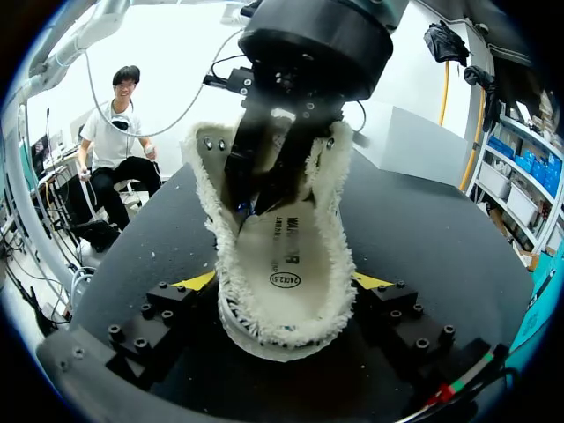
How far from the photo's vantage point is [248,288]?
0.252 feet

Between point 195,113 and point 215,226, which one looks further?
point 195,113

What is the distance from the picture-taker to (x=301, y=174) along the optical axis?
0.490 ft

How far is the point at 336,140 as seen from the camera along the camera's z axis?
4.46 inches

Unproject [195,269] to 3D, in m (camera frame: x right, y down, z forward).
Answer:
(-0.068, 0.045, 0.126)

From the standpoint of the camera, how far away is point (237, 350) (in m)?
0.081

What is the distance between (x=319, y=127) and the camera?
119 millimetres

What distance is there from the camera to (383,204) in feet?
0.753

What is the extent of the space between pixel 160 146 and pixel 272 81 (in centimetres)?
194.4

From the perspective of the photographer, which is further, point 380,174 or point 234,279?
point 380,174

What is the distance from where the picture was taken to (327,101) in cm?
10.3

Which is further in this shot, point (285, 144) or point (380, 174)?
point (380, 174)

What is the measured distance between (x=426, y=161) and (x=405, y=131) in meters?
0.101

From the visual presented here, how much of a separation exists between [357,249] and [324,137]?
0.335 ft

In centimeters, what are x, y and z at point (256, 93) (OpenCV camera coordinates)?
(-1.8, -7.6, 10.3)

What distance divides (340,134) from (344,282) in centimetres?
9.0

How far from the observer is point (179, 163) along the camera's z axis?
159.5 cm

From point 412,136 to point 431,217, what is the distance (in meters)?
0.197

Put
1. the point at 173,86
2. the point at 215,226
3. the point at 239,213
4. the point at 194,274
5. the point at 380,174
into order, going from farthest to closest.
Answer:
the point at 173,86 > the point at 380,174 > the point at 239,213 > the point at 194,274 > the point at 215,226

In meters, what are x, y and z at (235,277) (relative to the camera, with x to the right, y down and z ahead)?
(-0.021, 0.029, 0.076)

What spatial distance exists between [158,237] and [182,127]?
5.543 ft

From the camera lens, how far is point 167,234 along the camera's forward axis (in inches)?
6.00

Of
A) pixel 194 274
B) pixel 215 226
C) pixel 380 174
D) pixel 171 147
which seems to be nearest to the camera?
pixel 215 226
